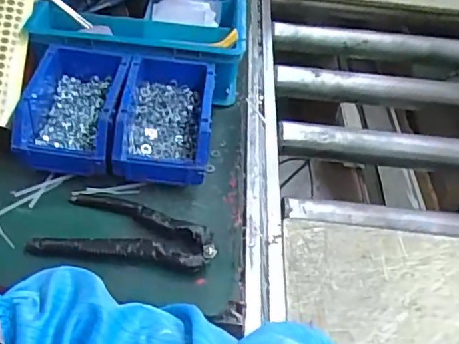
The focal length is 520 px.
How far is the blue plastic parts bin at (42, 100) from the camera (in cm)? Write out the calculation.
Opposite edges: (83, 48), (55, 172)
Actual span across the line of sight ≈ 14.8 cm
Span in pixels = sqrt((83 - 55)^2 + (172 - 48)^2) = 127 px
Depth = focal length * actual span / span in pixels = 520 * 14.8 / 127 = 60.6 cm
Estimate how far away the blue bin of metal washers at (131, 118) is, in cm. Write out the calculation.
Opposite edges: (163, 58), (163, 183)
Actual span across the line of sight ≈ 14.5 cm
Span in pixels = 183 - 58 = 125 px
Depth = focal length * actual span / span in pixels = 520 * 14.5 / 125 = 60.3 cm
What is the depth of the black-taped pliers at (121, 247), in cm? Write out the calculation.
Opposite edges: (33, 237), (212, 258)
Actual span across the line of sight ≈ 18.0 cm
Span in pixels = sqrt((212 - 33)^2 + (258 - 237)^2) = 180 px
Depth = focal length * actual span / span in pixels = 520 * 18.0 / 180 = 52.0 cm
